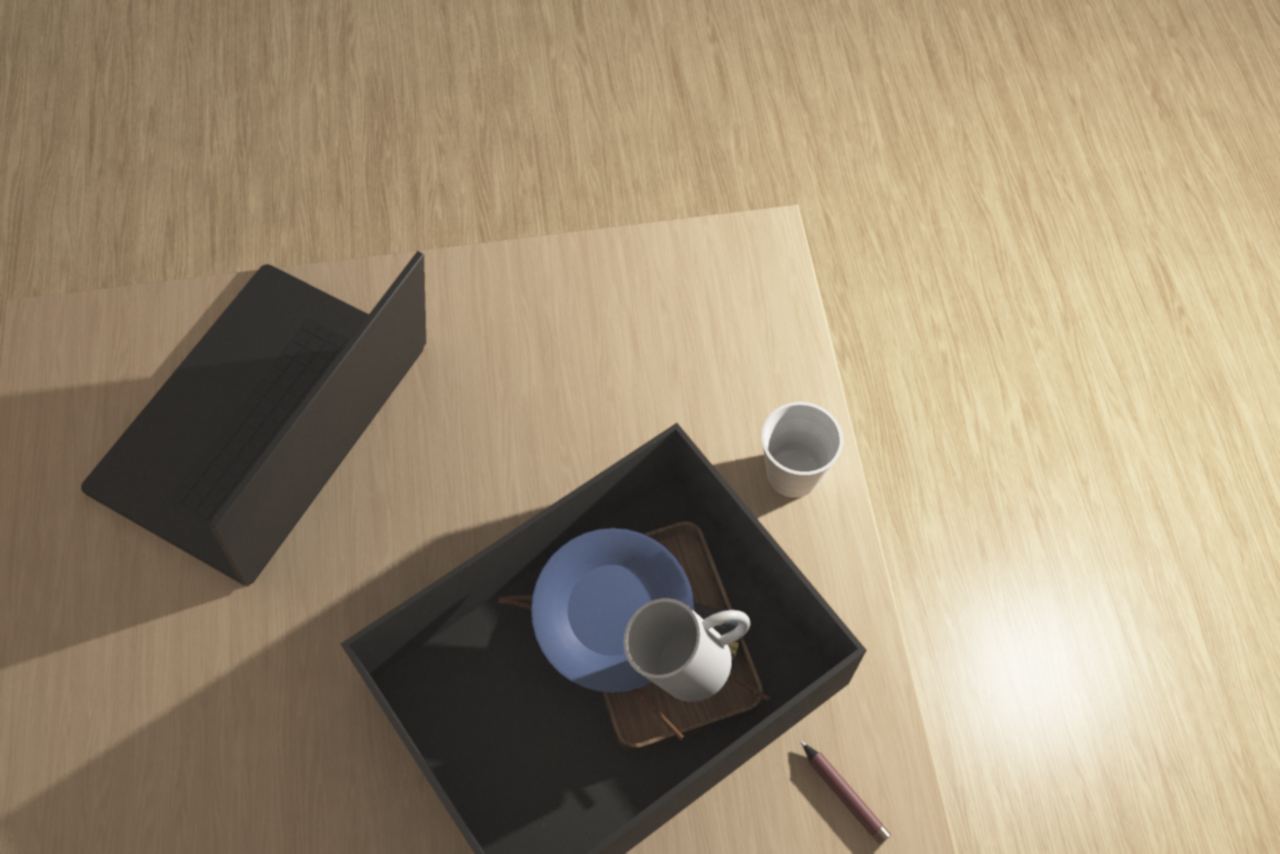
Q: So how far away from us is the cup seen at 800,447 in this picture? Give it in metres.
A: 1.41 m.
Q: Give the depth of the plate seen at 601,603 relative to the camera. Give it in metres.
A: 1.27 m.
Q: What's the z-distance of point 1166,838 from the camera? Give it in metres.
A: 1.85 m.
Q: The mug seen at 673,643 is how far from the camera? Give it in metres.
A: 1.25 m.
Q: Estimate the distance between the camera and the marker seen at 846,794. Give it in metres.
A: 1.24 m.
